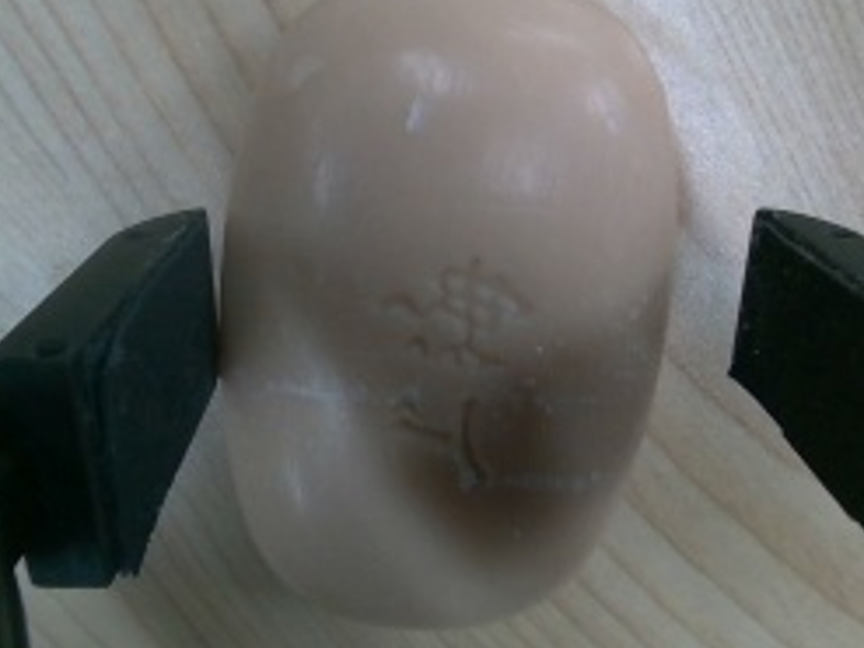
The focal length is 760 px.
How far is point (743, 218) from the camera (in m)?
0.113
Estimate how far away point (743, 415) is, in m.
0.123
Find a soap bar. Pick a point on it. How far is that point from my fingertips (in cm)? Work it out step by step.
Where the fingertips would meet: at (496, 278), depth ~ 11.2 cm
Soap bar: at (456, 208), depth ~ 7.5 cm
Ahead = object depth - fingertip depth = 7.5 - 11.2 = -3.7 cm
Right of the fingertips ~ -0.7 cm
Down from the fingertips ~ -0.9 cm
Distance = sqrt(ahead**2 + right**2 + down**2) = sqrt((-3.7)**2 + (-0.7)**2 + (-0.9)**2) = 3.9 cm
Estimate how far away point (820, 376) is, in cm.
8.0
